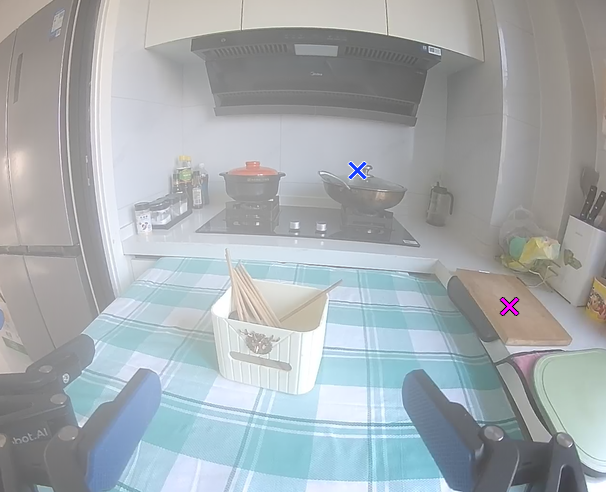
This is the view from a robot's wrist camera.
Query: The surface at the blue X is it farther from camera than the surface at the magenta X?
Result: Yes
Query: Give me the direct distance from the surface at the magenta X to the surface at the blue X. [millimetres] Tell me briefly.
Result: About 944 millimetres apart.
